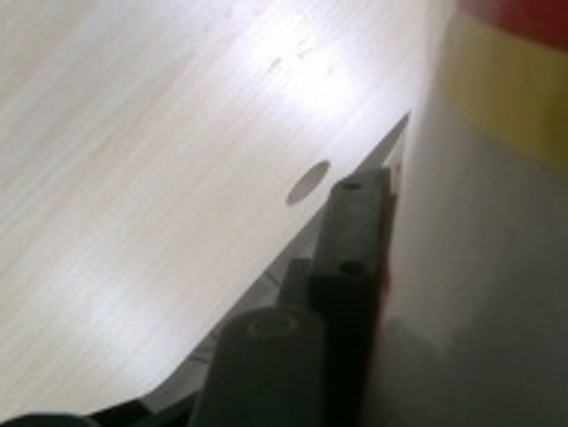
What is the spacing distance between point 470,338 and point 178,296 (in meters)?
0.507

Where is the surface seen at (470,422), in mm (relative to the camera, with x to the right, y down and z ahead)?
(20, 22, 68)

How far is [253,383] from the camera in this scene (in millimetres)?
72

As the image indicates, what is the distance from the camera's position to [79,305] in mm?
441

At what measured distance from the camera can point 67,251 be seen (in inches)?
14.86

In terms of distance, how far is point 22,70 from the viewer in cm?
24.7

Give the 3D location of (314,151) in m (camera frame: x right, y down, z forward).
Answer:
(0.026, -0.050, 0.534)

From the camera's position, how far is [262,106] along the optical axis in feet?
1.331

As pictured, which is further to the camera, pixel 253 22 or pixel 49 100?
pixel 253 22

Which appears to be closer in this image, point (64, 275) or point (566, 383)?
point (566, 383)

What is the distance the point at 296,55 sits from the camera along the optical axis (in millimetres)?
385

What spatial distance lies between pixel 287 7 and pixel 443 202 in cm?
28.9

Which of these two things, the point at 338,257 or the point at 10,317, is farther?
the point at 10,317

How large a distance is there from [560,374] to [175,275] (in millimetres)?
477

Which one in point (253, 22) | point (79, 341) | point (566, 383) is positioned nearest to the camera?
point (566, 383)

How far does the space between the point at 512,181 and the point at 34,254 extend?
12.91 inches

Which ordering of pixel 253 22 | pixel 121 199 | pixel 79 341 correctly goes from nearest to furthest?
pixel 253 22 < pixel 121 199 < pixel 79 341

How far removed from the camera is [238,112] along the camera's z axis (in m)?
0.392

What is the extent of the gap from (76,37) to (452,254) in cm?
21.8

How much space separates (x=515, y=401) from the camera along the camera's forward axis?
64mm

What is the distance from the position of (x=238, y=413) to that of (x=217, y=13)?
0.259 metres

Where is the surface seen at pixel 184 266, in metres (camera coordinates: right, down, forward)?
(-0.072, 0.040, 0.524)

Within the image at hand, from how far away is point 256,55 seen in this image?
0.354m
